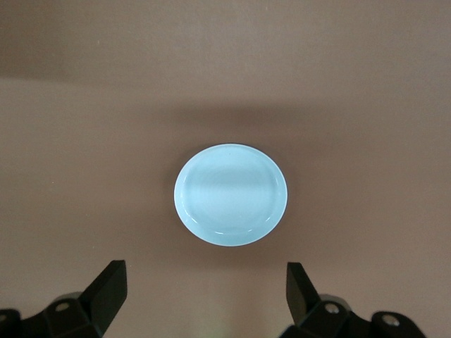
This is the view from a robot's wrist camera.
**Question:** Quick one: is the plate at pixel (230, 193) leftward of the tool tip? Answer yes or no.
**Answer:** No.

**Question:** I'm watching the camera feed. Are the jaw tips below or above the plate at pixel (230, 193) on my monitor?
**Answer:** Below.

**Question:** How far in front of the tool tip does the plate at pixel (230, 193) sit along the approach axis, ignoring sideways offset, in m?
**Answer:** 0.30 meters.

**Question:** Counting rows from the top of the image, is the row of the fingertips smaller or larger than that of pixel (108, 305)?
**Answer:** Smaller.

